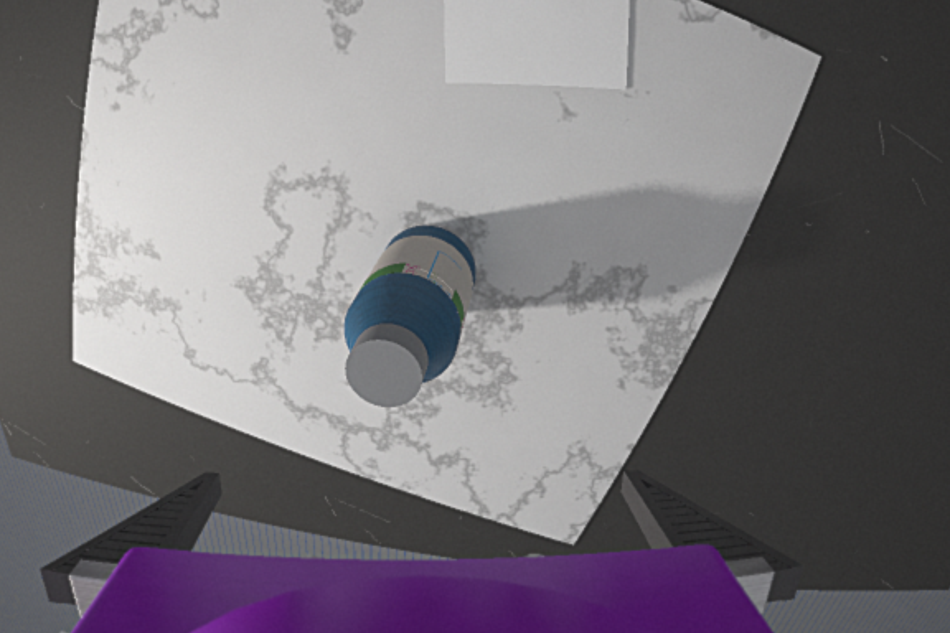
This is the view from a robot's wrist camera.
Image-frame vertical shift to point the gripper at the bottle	up
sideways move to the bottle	0.2 inches left
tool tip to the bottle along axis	4.7 inches
